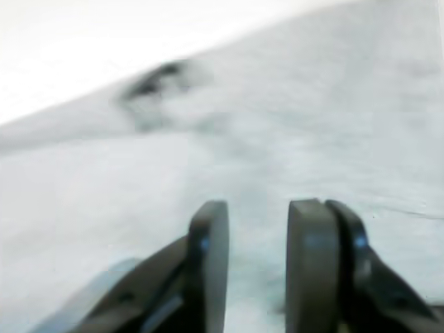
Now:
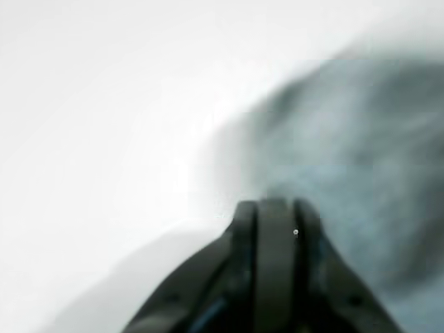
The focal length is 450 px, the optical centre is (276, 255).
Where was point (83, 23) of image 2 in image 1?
out of view
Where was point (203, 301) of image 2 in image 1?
on the gripper
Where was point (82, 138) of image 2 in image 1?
out of view
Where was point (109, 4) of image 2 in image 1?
out of view
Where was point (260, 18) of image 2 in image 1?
out of view
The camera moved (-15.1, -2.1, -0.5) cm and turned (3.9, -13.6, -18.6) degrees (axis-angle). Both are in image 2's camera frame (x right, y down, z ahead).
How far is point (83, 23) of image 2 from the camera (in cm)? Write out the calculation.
Match in image 1: out of view, so can't triangulate
Depth ≈ 14.8 cm
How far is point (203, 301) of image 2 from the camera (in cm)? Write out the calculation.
Match in image 1: it moves with the camera, so can't triangulate
Depth ≈ 8.6 cm
